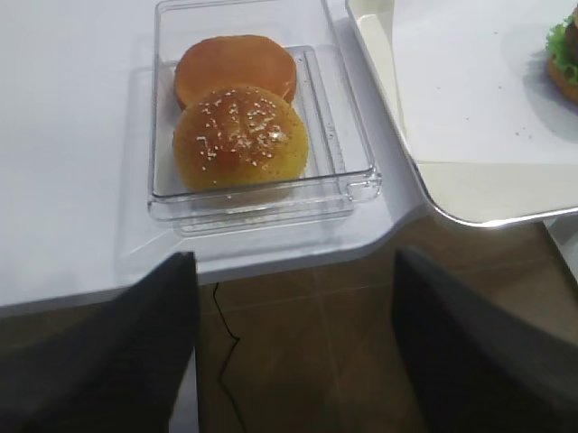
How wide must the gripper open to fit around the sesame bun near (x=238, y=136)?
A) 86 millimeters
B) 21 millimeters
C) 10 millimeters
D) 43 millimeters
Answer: A) 86 millimeters
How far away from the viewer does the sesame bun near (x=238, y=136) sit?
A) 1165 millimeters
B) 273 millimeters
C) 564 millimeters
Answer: B) 273 millimeters
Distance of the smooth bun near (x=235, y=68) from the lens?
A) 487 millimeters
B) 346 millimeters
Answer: B) 346 millimeters
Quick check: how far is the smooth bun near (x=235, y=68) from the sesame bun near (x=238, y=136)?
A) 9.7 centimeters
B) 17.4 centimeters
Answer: A) 9.7 centimeters
